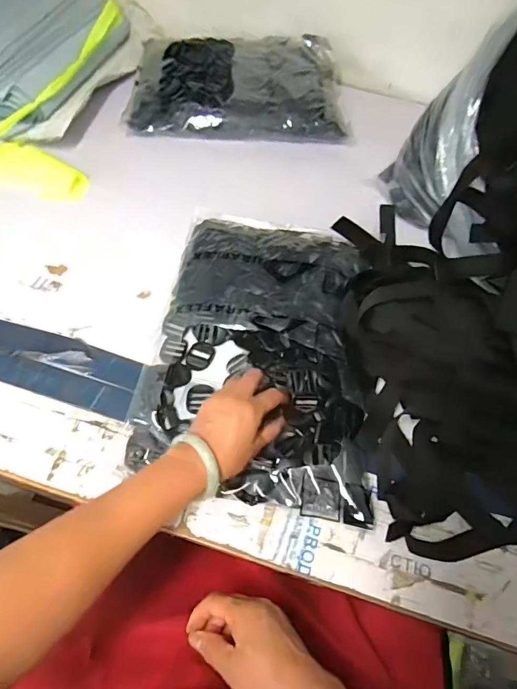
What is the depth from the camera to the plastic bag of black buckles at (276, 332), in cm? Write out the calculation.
Edge pixels: (248, 222), (250, 505)
Actual size across the line of sight: about 35.2 cm
Size in pixels = sqrt((250 - 248)^2 + (505 - 222)^2) = 283 px
Focal length: about 420 px
Distance from the camera = focal length * actual size / size in pixels = 420 * 35.2 / 283 = 52.2 cm
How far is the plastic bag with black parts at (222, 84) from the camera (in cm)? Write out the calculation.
Edge pixels: (122, 116), (347, 124)
Actual size across the line of sight: about 40.8 cm
Size in pixels = sqrt((347 - 122)^2 + (124 - 116)^2) = 225 px
Distance from the camera = focal length * actual size / size in pixels = 420 * 40.8 / 225 = 76.2 cm
